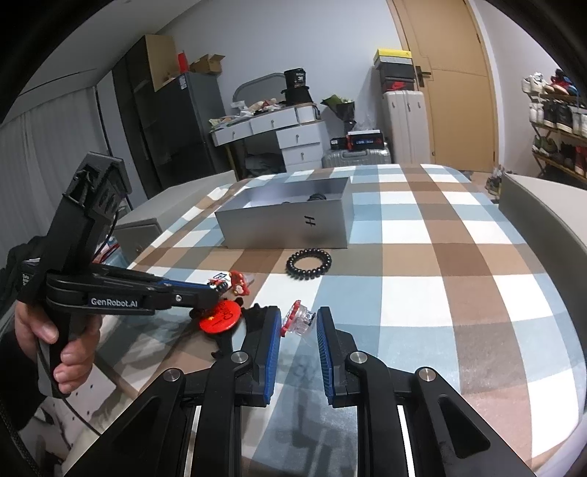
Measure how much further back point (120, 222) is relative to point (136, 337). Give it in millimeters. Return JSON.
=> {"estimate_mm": 415}
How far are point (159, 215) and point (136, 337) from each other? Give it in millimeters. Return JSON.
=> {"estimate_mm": 377}
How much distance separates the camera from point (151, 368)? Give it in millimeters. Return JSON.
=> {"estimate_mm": 170}
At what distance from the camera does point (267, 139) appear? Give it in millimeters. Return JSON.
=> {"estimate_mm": 2076}
